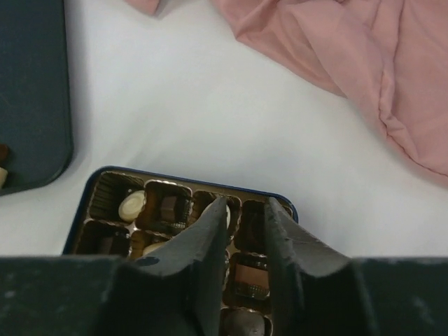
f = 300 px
Prompt: Would a rule saying the gripper must be to the left of the brown insert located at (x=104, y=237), in the camera's view, be satisfied?
Response: no

Prompt: Which side edge of the frame is the brown insert farthest from: right or left?
Response: right

